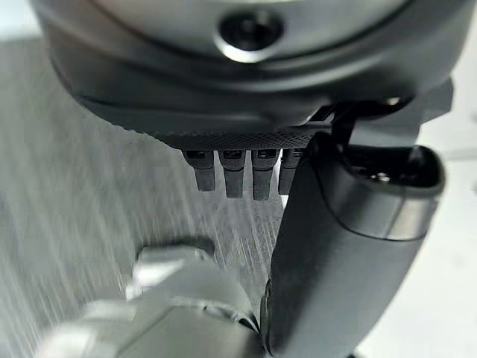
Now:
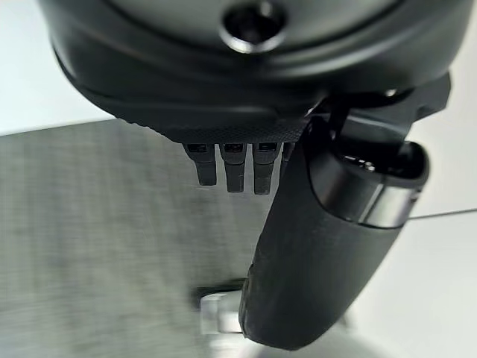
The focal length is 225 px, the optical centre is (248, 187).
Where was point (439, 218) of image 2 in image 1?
hidden
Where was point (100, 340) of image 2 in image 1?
[53, 279]
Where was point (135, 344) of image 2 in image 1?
[87, 280]
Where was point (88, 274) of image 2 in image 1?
[27, 224]
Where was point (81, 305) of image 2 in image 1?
[27, 251]
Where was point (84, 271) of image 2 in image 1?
[22, 221]
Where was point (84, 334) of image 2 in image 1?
[36, 275]
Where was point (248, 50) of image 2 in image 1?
moved
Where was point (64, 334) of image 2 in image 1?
[17, 276]
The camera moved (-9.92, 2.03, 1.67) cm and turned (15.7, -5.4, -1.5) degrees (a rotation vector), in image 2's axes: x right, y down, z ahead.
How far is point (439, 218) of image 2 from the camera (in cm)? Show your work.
In image 1: hidden, so can't triangulate
Depth by eye ≈ 34.7 cm
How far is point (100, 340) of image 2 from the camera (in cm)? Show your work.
In image 1: (53, 279)
Lens distortion: small
With the camera's turn undone = (53, 279) rotated by (-15.7, 5.4, 1.5) degrees = (58, 345)
Parallax in x = 58 - 100 = -42 px
Pixels from centre = 58 - 248 = -190 px
Depth = (focal length · move right - pixels from centre · move ahead) / parallax = (225 · (-9.92) - (-190) · 1.67) / (-42) = (-2232 - (-317.3)) / (-42) = -1914.7 / (-42) = 45.6 cm
